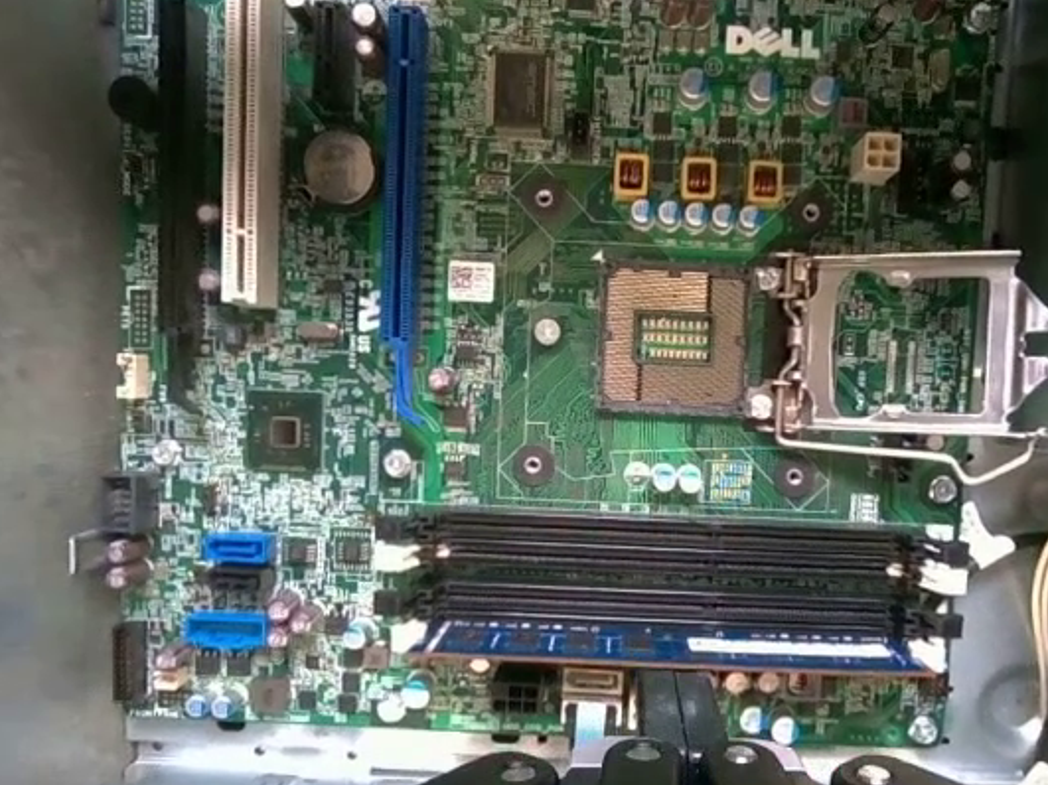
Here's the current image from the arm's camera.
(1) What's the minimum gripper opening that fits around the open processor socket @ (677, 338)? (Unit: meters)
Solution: 0.040 meters.
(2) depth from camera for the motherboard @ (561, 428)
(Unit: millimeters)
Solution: 225 millimeters.
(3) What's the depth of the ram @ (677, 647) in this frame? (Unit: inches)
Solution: 8.2 inches.
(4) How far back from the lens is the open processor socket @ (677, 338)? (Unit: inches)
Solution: 8.7 inches.
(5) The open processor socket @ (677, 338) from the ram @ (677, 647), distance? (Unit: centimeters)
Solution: 8.6 centimeters.
